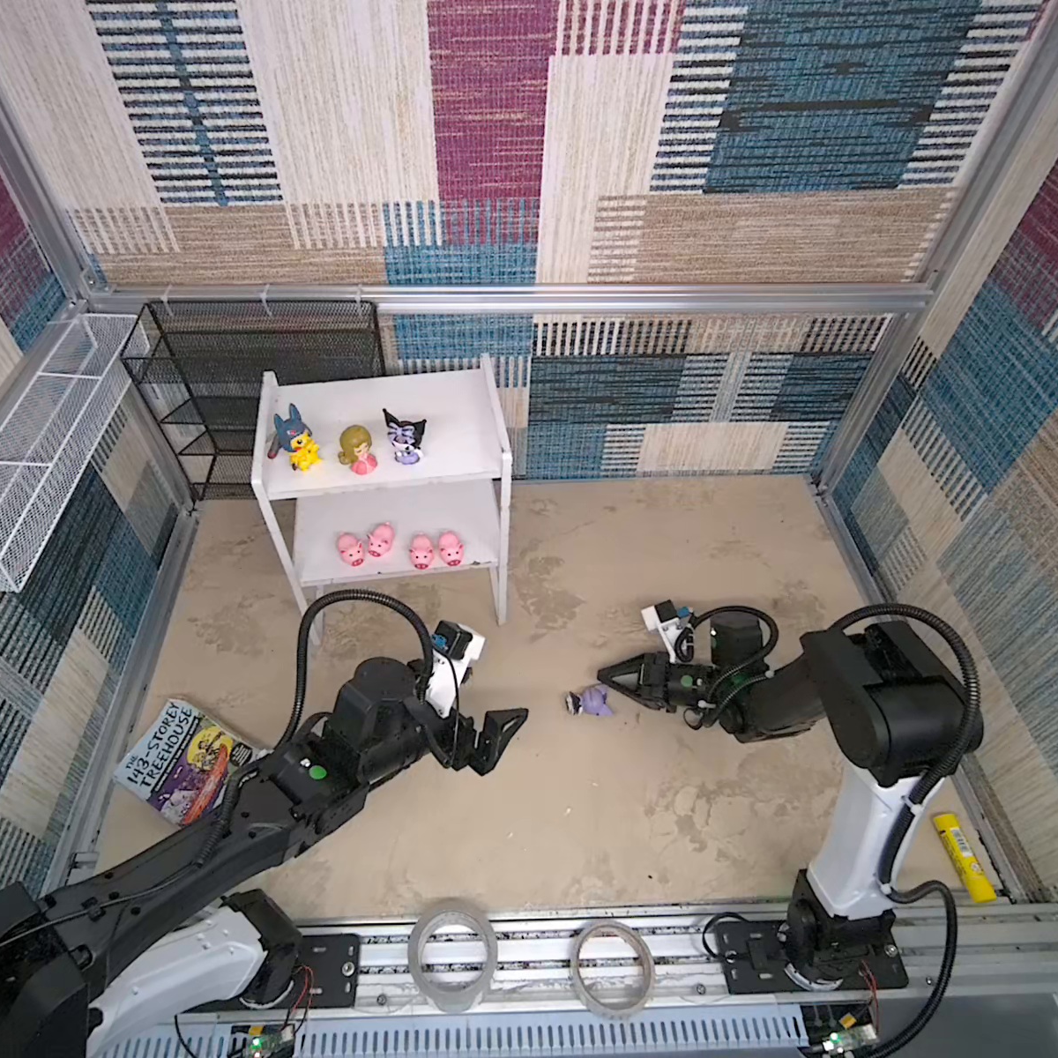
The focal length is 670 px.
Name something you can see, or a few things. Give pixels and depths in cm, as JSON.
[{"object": "yellow blue pokemon toy", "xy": [293, 437], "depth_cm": 75.1}, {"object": "olive green figure toy", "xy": [355, 453], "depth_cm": 76.2}, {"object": "black purple bat toy", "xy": [405, 435], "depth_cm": 74.9}, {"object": "yellow glue tube", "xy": [967, 860], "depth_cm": 79.8}, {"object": "black wire mesh rack", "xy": [209, 363], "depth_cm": 105.8}]
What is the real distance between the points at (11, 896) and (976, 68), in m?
1.222
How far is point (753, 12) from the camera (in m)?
0.721
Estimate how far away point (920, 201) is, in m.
0.888
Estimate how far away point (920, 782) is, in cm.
55.2
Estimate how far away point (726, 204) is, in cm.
88.6
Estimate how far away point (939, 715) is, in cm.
52.9
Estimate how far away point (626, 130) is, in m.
0.808
